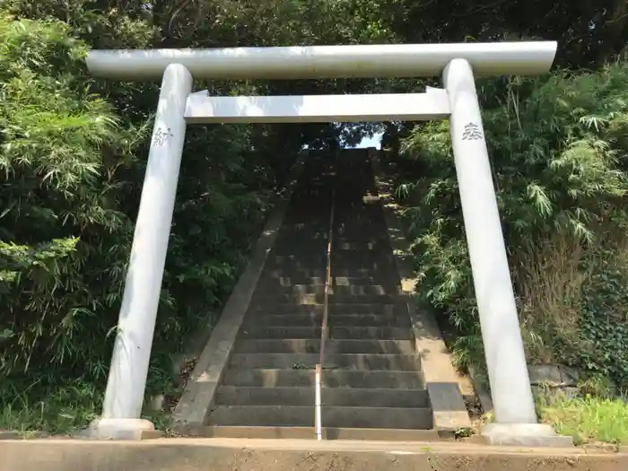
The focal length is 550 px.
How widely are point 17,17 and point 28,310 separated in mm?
2904

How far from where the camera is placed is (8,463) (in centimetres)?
350

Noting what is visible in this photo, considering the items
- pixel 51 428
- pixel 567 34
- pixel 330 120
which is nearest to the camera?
pixel 51 428

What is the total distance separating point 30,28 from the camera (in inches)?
197

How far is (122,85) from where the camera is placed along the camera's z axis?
6078mm

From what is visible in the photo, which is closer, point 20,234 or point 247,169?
point 20,234

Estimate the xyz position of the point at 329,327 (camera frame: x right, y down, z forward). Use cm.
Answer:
(19, 110, 659)

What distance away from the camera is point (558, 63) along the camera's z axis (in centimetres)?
814

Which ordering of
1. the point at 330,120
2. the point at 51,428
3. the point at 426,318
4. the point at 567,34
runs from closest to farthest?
the point at 51,428 → the point at 330,120 → the point at 426,318 → the point at 567,34

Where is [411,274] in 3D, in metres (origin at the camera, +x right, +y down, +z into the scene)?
(1.34, 0.53, 7.61)

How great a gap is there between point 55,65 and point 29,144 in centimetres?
140

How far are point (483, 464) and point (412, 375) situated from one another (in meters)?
2.33

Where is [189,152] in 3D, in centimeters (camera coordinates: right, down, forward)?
(-147, -98, 656)

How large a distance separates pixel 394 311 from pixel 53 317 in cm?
393

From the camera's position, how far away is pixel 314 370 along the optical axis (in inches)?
225

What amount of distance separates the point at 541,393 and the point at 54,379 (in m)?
4.24

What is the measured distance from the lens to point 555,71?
6719mm

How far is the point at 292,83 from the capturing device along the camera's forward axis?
400 inches

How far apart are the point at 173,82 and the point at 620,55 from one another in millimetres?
5570

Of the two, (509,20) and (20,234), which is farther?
(509,20)

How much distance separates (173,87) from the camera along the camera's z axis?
17.5 ft

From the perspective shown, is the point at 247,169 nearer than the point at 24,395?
No

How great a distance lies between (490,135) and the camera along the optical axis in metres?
5.90
